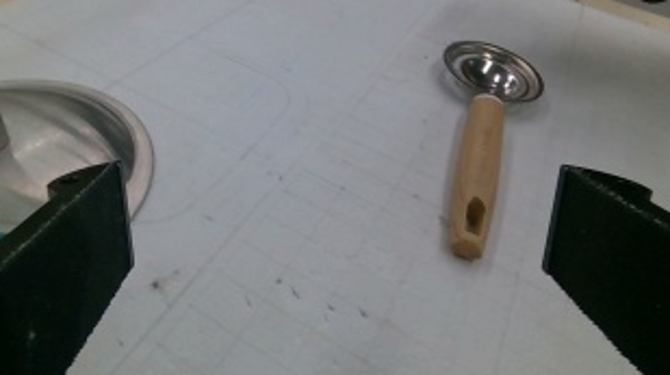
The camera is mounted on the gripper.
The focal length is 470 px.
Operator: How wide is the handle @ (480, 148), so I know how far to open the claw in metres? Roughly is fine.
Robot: 0.02 metres.
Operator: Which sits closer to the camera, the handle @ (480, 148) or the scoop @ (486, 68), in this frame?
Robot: The handle.
